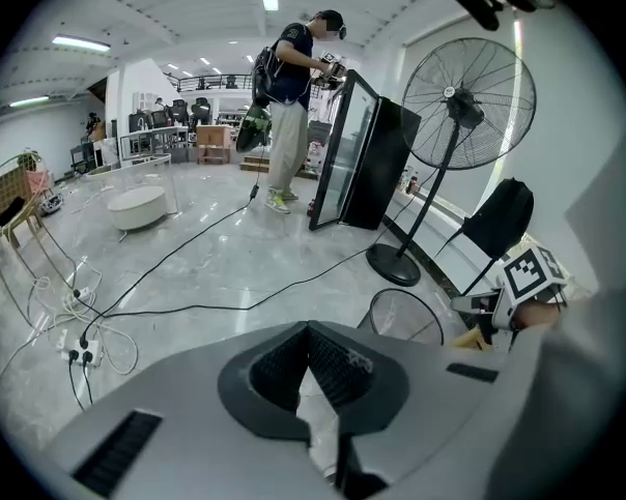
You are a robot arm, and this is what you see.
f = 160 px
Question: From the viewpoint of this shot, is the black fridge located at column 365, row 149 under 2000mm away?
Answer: Yes.

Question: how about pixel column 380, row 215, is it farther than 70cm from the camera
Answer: Yes.

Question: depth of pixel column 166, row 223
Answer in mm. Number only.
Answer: 864

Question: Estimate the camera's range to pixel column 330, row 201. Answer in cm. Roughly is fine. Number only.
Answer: 111

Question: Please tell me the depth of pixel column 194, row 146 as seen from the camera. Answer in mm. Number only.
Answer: 2529

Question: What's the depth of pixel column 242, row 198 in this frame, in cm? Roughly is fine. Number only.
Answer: 144

